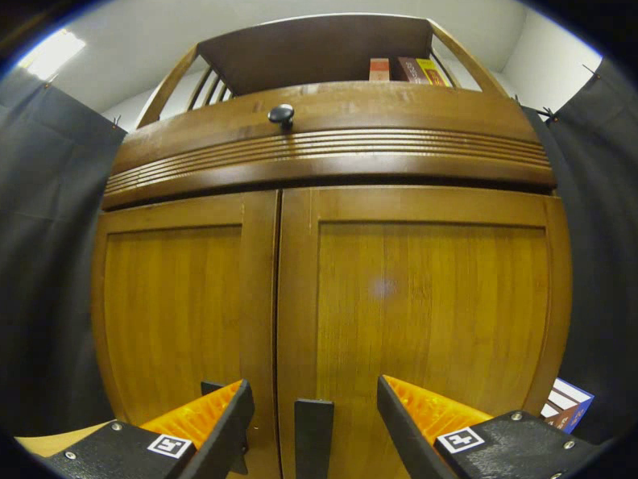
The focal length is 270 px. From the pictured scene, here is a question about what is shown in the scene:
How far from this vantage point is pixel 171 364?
220 mm

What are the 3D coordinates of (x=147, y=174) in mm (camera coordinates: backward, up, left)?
(-274, 102, 221)

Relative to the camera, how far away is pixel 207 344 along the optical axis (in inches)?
8.62

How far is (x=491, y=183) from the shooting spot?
0.208 meters

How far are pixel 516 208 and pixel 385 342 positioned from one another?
184 millimetres

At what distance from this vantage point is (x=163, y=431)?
0.063 metres

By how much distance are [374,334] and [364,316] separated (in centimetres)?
1.9

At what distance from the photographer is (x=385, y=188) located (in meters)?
0.214

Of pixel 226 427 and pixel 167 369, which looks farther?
pixel 167 369

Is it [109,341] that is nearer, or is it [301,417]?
[301,417]

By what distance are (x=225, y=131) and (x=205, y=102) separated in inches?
16.77

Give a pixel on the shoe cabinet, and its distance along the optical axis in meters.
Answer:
[328, 287], 0.207 meters

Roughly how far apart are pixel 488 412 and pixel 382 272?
0.639 ft

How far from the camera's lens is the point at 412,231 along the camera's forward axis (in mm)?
204

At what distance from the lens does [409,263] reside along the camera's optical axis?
0.199 meters

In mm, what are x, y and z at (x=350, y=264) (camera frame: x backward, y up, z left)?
(-208, -23, -26)

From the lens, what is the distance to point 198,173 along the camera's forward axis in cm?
25.6
